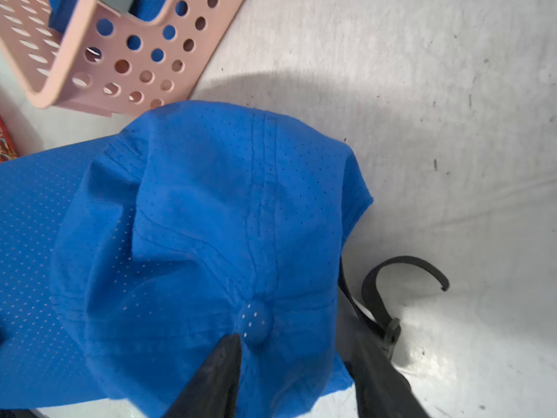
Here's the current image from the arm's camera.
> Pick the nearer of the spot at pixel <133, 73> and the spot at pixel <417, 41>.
spot at pixel <417, 41>
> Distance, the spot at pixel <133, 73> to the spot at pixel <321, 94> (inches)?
4.5
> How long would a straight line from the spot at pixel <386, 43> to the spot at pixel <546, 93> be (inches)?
3.0
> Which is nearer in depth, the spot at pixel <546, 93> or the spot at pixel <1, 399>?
spot at pixel <546, 93>
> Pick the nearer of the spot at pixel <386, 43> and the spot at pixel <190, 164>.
spot at pixel <190, 164>
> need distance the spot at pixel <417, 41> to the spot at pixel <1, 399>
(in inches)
11.6
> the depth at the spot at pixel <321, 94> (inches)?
6.1
